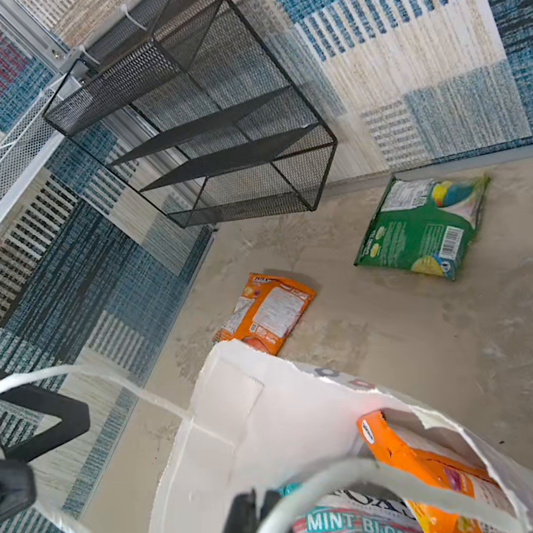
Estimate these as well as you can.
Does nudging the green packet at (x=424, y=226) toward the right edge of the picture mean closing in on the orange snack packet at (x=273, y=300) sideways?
no
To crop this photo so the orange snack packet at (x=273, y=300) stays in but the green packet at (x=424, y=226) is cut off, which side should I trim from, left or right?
right
